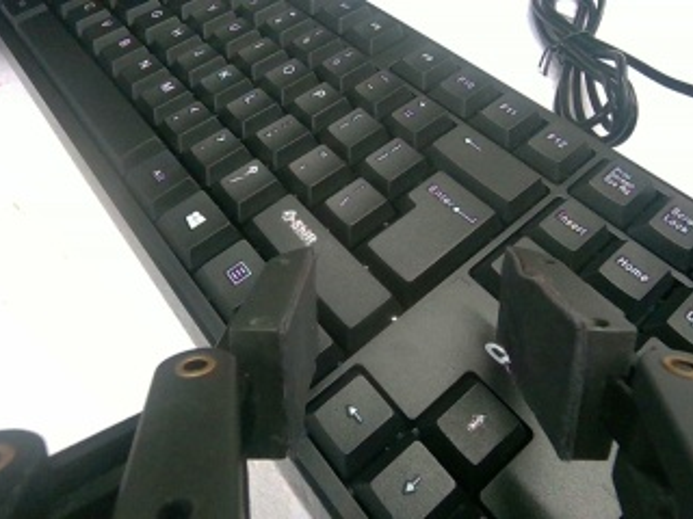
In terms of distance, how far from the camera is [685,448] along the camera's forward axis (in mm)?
51

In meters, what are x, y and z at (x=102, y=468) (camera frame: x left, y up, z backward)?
(0.031, -0.027, -0.062)

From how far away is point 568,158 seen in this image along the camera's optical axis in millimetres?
136

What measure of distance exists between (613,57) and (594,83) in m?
0.015

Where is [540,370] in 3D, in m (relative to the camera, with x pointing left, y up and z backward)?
(-0.033, -0.019, -0.079)

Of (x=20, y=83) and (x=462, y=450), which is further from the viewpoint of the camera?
(x=20, y=83)

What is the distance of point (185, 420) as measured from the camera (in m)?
0.058

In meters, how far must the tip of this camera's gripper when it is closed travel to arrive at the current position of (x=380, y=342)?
0.016

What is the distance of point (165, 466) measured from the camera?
0.051 metres

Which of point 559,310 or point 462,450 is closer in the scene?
point 559,310

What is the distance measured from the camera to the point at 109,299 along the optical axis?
148 millimetres

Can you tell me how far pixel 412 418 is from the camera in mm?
105

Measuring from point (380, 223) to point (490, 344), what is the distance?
1.78 inches

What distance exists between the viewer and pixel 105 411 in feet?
0.424

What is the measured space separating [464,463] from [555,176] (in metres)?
0.086

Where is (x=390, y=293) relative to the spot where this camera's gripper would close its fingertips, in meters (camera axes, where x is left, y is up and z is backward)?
(0.002, -0.003, -0.013)

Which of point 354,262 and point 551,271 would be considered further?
point 354,262

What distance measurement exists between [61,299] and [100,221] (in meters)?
0.031

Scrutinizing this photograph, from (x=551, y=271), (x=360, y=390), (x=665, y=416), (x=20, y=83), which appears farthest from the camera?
(x=20, y=83)

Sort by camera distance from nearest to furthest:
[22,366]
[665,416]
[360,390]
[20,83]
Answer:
[665,416], [360,390], [22,366], [20,83]

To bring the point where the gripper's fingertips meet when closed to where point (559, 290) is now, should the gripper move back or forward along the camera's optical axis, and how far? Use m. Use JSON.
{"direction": "back", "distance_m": 0.035}

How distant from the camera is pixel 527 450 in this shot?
100mm

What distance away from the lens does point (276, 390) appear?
0.072 m

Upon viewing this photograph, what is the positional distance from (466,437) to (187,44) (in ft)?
0.571

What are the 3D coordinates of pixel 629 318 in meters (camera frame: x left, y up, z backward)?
(-0.070, -0.015, -0.112)

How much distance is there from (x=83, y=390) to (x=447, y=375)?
0.100 metres

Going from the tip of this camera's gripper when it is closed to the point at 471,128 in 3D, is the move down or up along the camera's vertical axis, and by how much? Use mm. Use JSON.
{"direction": "up", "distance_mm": 47}
